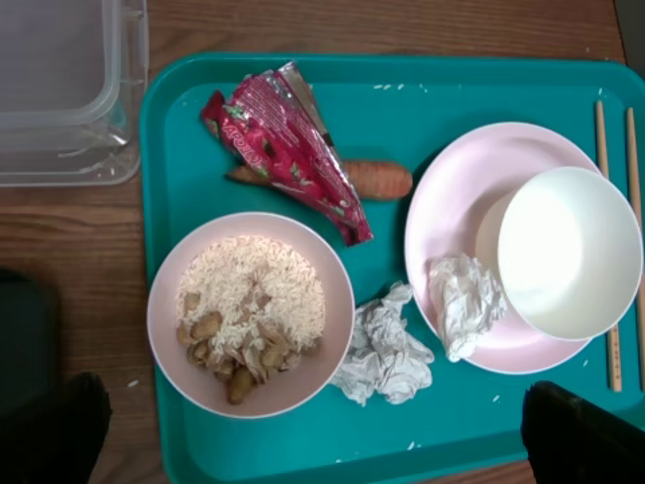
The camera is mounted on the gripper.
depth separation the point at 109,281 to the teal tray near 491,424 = 56 mm
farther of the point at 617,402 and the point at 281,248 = The point at 617,402
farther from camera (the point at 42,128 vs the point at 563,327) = The point at 563,327
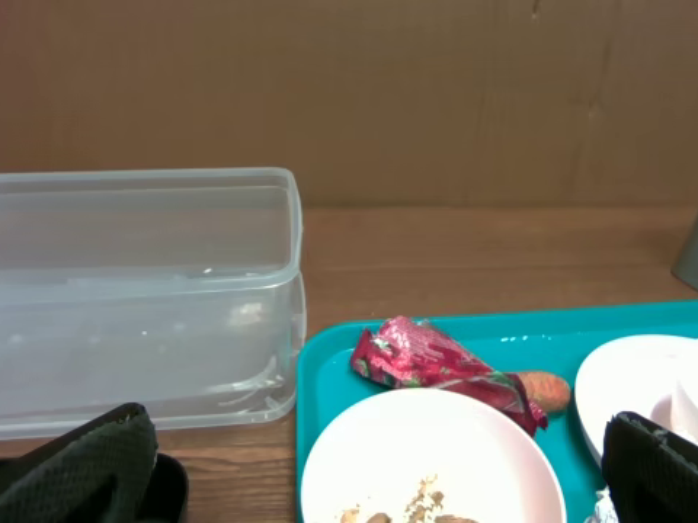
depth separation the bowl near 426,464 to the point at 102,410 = 56 mm
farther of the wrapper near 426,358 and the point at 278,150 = The point at 278,150
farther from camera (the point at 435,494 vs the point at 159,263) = The point at 159,263
